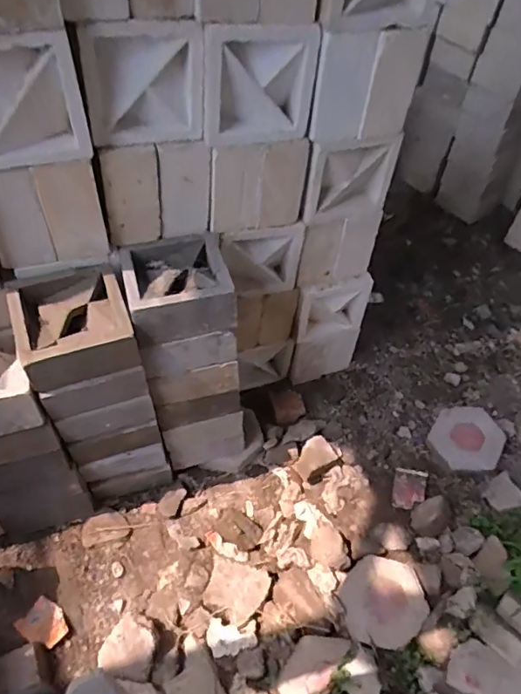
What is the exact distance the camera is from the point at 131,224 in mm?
1094

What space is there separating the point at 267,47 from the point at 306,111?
0.159m

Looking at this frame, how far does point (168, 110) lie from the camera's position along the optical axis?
3.250 feet

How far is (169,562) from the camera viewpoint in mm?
1301

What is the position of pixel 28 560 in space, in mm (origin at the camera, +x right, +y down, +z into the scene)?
(-554, 511, 1271)

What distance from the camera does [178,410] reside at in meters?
1.232

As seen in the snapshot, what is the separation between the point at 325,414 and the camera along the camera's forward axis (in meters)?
1.633

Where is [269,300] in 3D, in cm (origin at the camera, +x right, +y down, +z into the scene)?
(2.3, -11.9, 139.0)

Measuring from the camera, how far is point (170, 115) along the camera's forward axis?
3.273 ft

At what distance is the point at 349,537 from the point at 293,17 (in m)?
1.167

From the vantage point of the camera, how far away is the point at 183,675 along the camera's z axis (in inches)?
44.37

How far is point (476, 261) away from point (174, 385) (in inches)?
63.05

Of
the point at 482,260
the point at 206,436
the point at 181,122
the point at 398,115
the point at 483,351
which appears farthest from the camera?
the point at 482,260

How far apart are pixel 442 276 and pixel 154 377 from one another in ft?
4.564

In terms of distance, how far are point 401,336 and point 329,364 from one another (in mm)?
369

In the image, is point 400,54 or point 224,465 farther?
point 224,465

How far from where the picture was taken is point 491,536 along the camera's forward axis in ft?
4.452

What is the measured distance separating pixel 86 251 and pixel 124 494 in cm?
66.4

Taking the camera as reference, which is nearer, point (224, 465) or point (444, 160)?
point (224, 465)

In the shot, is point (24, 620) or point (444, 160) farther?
point (444, 160)

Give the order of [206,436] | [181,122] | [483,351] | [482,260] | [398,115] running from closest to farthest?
1. [181,122]
2. [398,115]
3. [206,436]
4. [483,351]
5. [482,260]

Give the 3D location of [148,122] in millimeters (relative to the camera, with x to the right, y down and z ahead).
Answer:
(-199, -400, 986)

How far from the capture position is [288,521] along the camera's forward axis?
1410 mm
